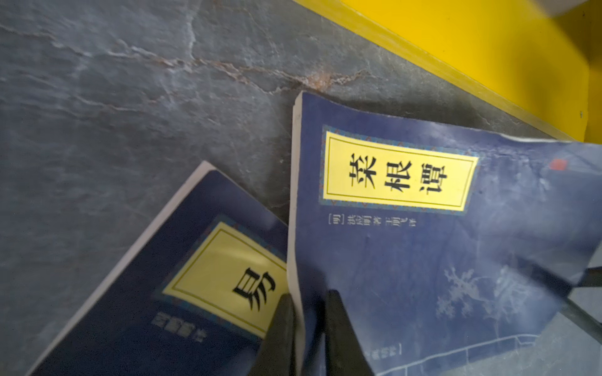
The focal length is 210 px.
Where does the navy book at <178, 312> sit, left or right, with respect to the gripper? left
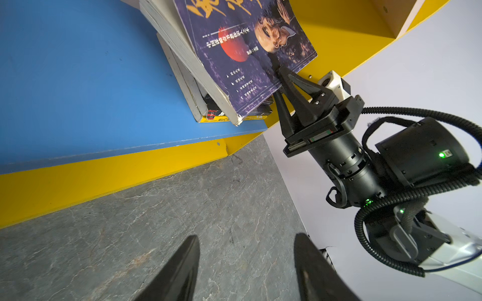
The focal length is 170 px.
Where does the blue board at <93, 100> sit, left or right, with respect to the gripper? left
